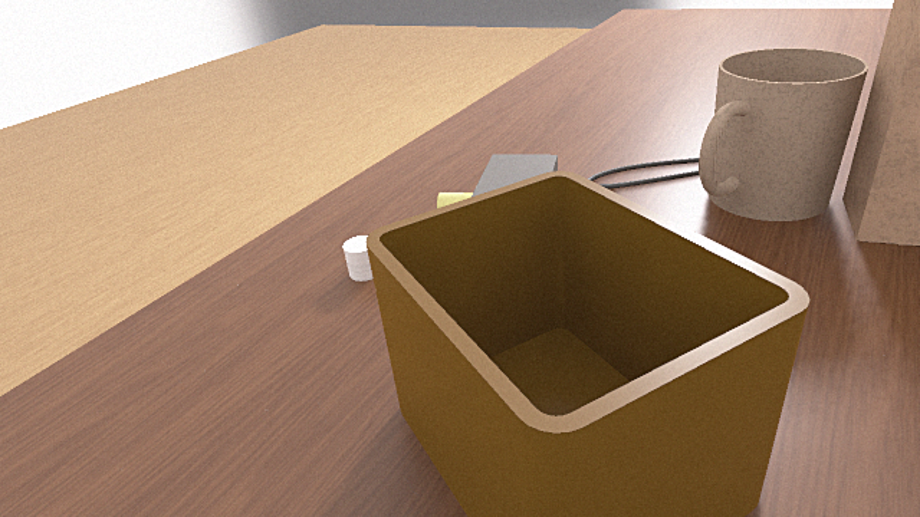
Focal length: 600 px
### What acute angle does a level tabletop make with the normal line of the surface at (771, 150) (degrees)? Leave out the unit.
2

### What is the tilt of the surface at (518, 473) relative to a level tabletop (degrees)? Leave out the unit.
90

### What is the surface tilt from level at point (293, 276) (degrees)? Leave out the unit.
0

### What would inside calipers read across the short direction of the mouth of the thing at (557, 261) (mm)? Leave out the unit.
100

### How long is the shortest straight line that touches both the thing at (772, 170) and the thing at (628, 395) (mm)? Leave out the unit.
148

